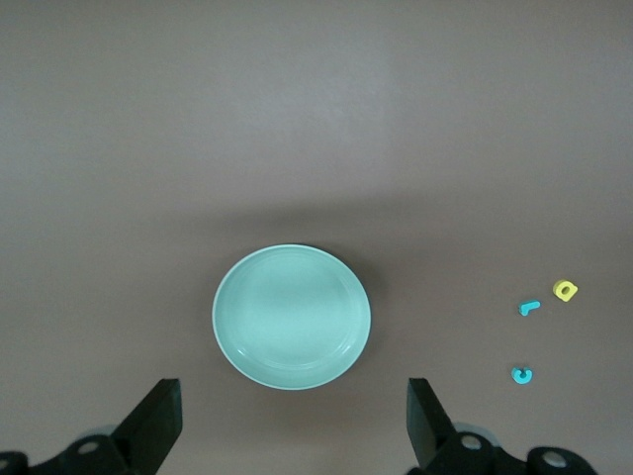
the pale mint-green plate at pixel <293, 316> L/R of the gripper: Left
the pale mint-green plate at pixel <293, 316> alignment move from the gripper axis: 0.02 m left; 0.06 m down
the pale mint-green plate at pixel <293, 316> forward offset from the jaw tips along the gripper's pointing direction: 0.33 m
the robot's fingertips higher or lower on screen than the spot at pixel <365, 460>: Higher
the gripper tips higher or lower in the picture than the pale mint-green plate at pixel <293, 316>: Lower
